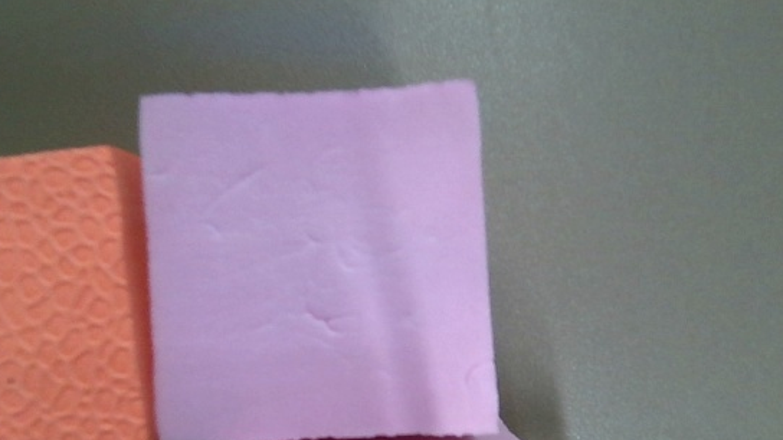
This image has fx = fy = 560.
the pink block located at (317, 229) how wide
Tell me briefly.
Side to side, the width of the pink block located at (317, 229) is about 2.3 inches.
